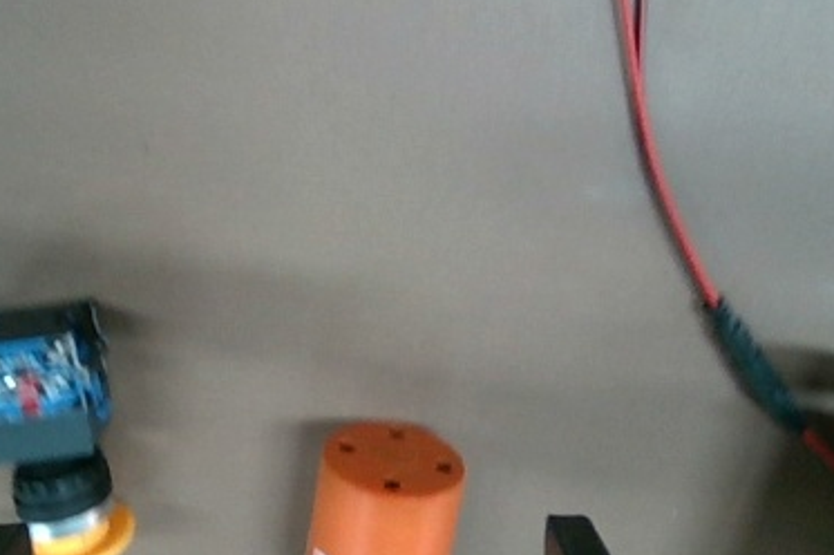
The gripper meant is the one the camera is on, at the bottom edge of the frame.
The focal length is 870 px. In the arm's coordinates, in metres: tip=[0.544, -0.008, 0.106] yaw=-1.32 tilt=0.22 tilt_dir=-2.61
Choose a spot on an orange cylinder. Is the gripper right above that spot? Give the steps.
Orange cylinder: at (390, 480)
Going straight down, the gripper lands at: (292, 300)
Gap right in the picture ≈ 0.028 m
Gap up in the picture ≈ -0.045 m
Picture right, in the arm's axes = (cos(yaw), sin(yaw)) = (cos(-1.32), sin(-1.32)) = (0.248, -0.969)
Picture up, in the arm's axes = (-sin(yaw), cos(yaw)) = (0.969, 0.248)
Move = gap right × picture right + gap up × picture up = 0.028 × (0.248, -0.969) + (-0.045) × (0.969, 0.248) = (-0.037, -0.038) m
Goal = tip + move = (0.544, -0.008) + (-0.037, -0.038) = (0.507, -0.046) m
Distance to move = √((-0.037)² + (-0.038)²) = 0.053 m
Lined up (within 0.02 m)? 0.053 ≥ 0.02, so no
